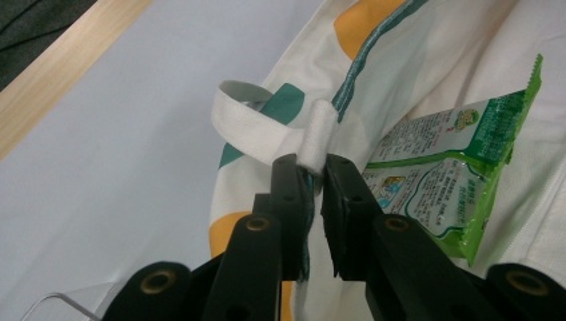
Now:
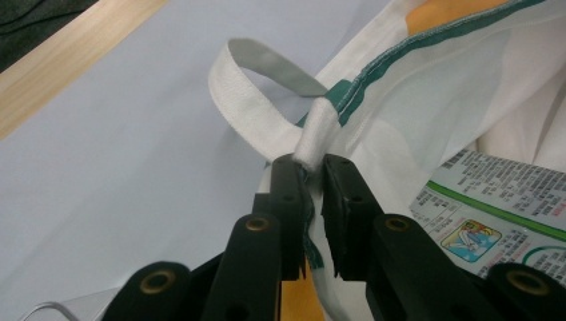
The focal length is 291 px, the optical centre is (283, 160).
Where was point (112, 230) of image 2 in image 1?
[99, 234]
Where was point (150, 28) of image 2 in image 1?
[112, 55]
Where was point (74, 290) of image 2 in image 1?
[72, 288]
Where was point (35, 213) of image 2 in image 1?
[30, 228]
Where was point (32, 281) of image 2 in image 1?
[35, 285]
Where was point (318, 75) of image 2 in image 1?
[264, 82]
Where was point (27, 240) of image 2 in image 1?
[26, 251]
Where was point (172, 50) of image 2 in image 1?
[135, 72]
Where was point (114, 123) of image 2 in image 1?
[90, 143]
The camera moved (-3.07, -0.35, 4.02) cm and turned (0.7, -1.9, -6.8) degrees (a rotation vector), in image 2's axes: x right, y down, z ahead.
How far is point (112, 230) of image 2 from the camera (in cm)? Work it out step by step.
In image 1: (99, 234)
Lens distortion: small
With the camera's turn undone = (99, 234) rotated by (-0.7, 1.9, 6.8) degrees = (104, 215)
Shift in y = 215 - 230 = -15 px
Pixels from centre = 215 - 160 = 55 px
Depth = (focal length * move down - pixels from centre * move ahead) / shift = (291 * (-0.35) - 55 * 4.02) / (-15) = (-101.85 - 221.1) / (-15) = -322.95 / (-15) = 21.5 cm
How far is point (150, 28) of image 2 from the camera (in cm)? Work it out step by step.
In image 1: (112, 55)
Lens distortion: small
With the camera's turn undone = (112, 55) rotated by (-0.7, 1.9, 6.8) degrees = (138, 42)
Shift in y = 42 - 28 = 14 px
Pixels from centre = 42 - 160 = -118 px
Depth = (focal length * move down - pixels from centre * move ahead) / shift = (291 * (-0.35) - (-118) * 4.02) / 14 = (-101.85 - (-474.36)) / 14 = 372.51 / 14 = 26.6 cm
